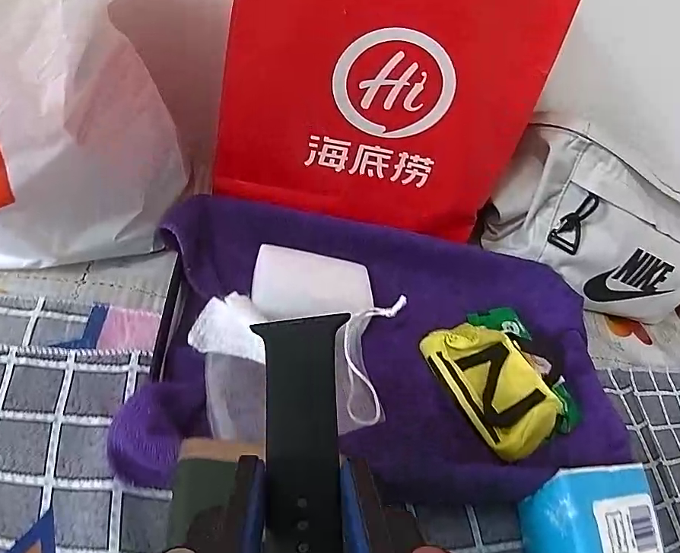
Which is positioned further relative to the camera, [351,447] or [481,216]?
[481,216]

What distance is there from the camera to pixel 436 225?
0.397 meters

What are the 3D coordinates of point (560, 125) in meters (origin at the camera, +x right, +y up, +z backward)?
(0.195, 0.140, -0.370)

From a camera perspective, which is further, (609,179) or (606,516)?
(609,179)

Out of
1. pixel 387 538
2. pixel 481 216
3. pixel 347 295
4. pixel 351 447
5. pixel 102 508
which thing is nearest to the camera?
pixel 387 538

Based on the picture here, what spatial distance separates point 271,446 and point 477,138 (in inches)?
11.74

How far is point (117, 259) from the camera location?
0.330m

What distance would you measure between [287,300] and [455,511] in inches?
6.88

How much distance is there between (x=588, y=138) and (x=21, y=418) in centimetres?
48.2

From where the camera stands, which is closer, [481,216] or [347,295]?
[347,295]

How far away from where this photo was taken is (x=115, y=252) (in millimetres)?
311

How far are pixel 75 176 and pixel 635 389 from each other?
51.7 cm

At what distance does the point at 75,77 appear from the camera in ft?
0.651

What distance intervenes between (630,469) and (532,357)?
12.5 cm

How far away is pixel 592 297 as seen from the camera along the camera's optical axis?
1.446 feet

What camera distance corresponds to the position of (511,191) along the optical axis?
415 millimetres

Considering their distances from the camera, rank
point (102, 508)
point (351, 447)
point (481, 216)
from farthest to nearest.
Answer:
point (481, 216)
point (351, 447)
point (102, 508)

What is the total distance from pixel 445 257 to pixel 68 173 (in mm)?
298

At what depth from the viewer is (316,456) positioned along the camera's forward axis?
0.118 metres

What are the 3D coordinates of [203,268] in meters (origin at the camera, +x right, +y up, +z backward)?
(-0.096, 0.007, -0.322)

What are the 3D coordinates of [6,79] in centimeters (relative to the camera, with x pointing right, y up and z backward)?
(-16.2, 10.8, -17.7)

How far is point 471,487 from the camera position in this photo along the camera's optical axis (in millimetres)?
245

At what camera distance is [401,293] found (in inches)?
15.01
